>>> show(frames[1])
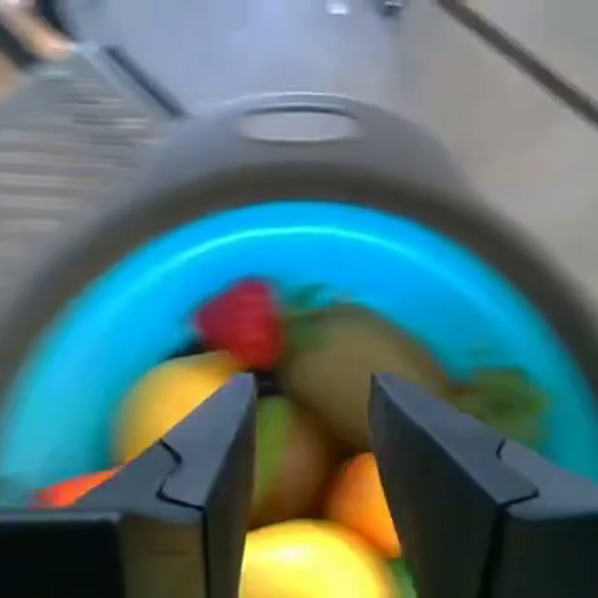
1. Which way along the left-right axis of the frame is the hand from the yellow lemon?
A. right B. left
A
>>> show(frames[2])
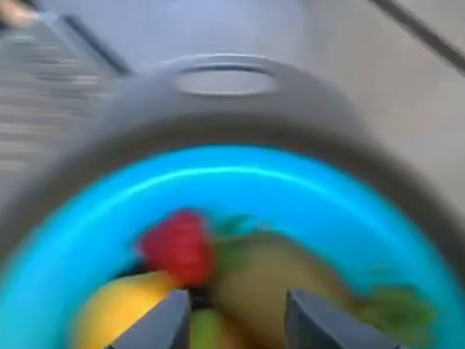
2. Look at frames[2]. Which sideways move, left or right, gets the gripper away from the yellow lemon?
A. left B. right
B
